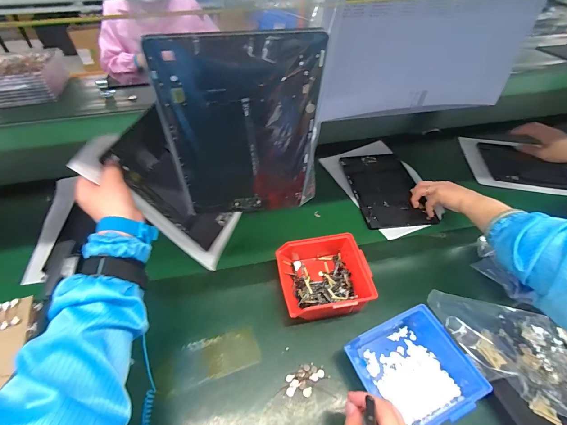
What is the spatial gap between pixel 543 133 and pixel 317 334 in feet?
2.17

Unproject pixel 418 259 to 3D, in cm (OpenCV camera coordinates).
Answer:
(26.1, 9.2, 58.0)

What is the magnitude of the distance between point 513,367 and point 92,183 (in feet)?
2.06

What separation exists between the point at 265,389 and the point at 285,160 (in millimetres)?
320

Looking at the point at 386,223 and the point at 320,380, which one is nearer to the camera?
the point at 320,380

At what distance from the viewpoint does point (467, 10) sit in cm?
56.9

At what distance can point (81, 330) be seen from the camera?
0.28 m

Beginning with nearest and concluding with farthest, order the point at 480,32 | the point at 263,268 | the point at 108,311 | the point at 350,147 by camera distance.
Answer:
the point at 108,311, the point at 263,268, the point at 480,32, the point at 350,147

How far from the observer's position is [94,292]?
0.956 feet

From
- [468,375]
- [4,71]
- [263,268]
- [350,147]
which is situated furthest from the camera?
[4,71]

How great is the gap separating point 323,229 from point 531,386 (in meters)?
0.38

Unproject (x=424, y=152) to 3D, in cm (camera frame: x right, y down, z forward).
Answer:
(38.0, -16.4, 80.4)

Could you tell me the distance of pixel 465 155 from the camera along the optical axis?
79.2 cm

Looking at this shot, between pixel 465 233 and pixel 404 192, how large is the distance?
16.0cm

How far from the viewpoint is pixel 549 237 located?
0.40 meters

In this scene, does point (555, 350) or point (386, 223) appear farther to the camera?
point (386, 223)

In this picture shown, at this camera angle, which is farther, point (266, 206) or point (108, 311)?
point (266, 206)

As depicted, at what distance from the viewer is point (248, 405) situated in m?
0.39

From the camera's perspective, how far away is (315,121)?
316 millimetres

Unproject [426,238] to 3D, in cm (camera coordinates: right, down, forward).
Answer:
(28.4, 5.2, 59.5)

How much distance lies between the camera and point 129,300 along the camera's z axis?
31.5cm

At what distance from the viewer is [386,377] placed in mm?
425

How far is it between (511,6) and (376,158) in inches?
14.69
